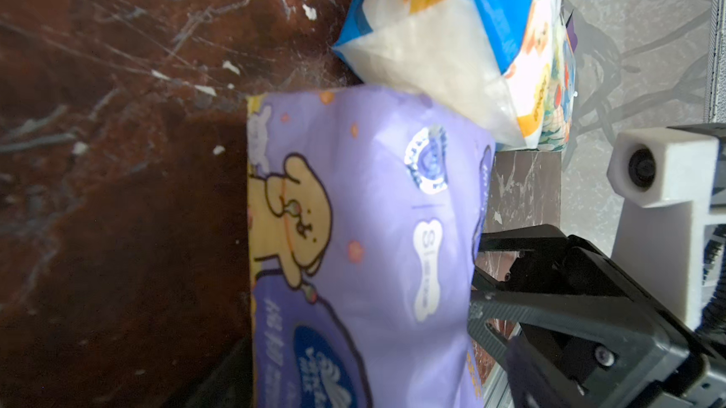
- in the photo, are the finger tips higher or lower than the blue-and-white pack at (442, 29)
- lower
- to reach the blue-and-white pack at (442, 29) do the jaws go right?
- yep
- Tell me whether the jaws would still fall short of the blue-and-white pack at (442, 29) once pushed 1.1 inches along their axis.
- yep
